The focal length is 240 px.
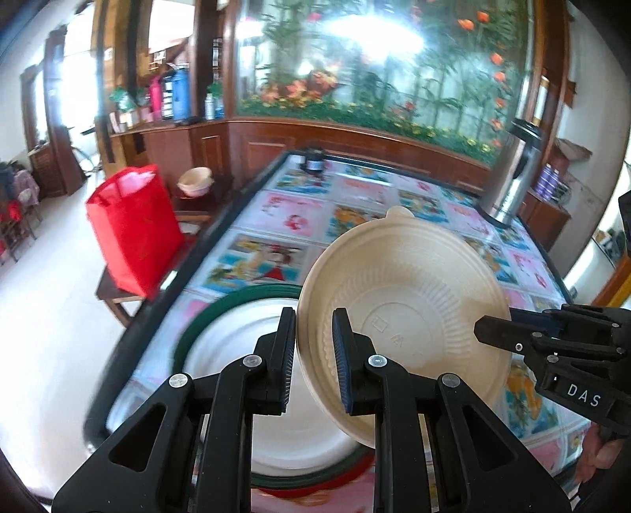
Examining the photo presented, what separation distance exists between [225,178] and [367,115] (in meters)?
0.834

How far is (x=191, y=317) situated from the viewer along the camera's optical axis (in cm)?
26.5

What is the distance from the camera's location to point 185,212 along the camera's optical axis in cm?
88.2

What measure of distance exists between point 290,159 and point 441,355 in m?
0.636

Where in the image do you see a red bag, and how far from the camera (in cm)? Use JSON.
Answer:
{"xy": [133, 233], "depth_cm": 46.8}

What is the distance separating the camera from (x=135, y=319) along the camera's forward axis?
0.247 meters

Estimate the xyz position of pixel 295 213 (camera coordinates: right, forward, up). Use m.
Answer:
(-0.032, 0.445, 0.083)

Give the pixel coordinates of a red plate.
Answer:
(315,483)

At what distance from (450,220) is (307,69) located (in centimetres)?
111.1

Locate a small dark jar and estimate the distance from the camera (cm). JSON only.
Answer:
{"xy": [313, 159], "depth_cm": 56.4}

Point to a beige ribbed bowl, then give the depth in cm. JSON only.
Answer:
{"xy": [406, 311], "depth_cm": 16.1}

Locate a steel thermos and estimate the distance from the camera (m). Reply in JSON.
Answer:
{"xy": [512, 177], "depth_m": 0.417}

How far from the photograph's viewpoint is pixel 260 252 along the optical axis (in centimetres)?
36.1

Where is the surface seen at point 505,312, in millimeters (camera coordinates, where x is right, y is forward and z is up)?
(131, 124, -37)

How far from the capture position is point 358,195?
52.3 cm

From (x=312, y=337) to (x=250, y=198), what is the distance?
0.413 m

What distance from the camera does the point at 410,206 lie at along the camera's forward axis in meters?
0.515

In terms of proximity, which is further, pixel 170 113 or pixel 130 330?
pixel 170 113

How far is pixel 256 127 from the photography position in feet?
3.982

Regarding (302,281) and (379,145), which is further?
(379,145)

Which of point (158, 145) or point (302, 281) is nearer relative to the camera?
point (302, 281)

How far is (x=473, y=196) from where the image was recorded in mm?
631
